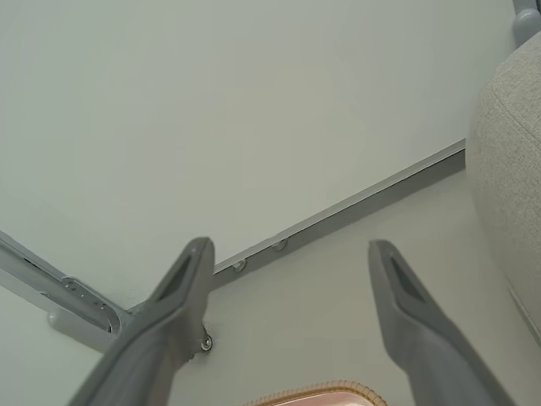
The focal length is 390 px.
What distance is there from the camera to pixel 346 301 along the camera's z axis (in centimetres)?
66.7

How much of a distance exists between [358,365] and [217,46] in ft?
1.69

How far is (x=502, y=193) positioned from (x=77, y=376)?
760 mm

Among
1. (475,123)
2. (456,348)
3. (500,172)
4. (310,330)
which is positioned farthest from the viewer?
(310,330)

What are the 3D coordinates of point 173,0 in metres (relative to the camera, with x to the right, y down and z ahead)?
(-0.130, -0.272, 0.527)

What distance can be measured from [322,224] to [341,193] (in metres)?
0.14

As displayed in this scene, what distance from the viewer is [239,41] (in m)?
0.56

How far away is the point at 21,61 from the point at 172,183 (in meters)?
0.29

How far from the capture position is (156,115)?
623 mm

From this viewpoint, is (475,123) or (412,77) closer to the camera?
(475,123)

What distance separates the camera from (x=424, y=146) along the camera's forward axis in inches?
26.40

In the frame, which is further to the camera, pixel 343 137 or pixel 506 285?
pixel 343 137

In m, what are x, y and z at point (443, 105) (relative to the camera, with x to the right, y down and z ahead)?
(0.280, -0.158, 0.625)

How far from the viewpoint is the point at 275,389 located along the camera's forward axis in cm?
62.8

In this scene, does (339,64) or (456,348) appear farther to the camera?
(339,64)

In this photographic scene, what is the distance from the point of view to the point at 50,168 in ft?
2.21

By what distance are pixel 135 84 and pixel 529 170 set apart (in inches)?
20.78

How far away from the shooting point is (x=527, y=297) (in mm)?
328

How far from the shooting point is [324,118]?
634mm

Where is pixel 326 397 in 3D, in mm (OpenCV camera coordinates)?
(64, 221, 426)

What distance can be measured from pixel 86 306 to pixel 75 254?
0.14m

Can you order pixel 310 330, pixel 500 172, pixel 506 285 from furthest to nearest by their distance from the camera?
pixel 310 330 > pixel 506 285 > pixel 500 172

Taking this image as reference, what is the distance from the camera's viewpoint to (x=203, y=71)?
584 mm
